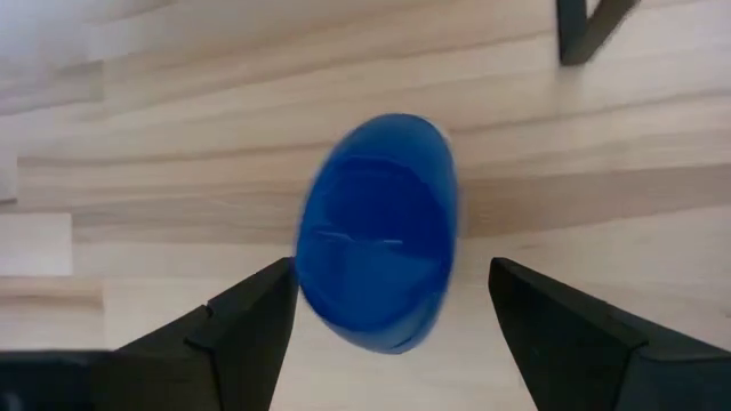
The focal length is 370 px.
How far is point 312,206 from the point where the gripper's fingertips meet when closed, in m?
0.034

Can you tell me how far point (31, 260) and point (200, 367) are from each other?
11.28 inches

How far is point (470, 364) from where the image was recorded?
0.553 feet

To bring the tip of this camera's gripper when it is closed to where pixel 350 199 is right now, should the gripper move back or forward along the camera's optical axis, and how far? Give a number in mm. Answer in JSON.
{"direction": "back", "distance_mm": 19}

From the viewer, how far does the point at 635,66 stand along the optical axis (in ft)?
0.495

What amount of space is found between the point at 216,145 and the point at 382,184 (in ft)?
0.500

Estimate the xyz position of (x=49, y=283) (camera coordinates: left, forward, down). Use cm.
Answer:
(21.2, 24.9, 5.2)

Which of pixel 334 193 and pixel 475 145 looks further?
pixel 475 145

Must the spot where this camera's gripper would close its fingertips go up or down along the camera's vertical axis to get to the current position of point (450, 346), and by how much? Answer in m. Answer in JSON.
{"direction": "down", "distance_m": 0.046}

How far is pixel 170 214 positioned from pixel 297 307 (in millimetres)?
97

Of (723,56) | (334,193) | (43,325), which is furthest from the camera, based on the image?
(43,325)

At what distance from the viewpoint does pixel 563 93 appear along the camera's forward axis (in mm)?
159

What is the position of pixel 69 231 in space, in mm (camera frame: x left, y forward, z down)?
(195, 244, 16)

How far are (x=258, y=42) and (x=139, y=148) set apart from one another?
0.100 m

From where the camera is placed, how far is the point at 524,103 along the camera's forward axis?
6.42 inches

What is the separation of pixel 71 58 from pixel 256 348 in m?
0.273

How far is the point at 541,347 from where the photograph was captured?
81 mm

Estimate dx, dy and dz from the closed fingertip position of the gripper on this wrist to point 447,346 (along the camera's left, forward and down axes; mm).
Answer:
(-29, 63, 46)

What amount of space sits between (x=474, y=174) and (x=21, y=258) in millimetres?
308

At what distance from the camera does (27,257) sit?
0.837 feet

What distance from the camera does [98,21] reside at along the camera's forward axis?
23.8 cm

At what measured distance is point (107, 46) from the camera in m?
0.235

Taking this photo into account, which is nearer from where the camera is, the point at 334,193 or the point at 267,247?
the point at 334,193

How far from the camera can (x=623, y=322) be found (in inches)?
2.62

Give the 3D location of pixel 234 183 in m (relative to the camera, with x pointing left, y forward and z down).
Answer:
(0.071, 0.206, -0.013)

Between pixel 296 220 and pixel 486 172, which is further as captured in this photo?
pixel 296 220

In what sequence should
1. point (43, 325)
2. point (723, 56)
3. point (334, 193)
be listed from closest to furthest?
1. point (334, 193)
2. point (723, 56)
3. point (43, 325)
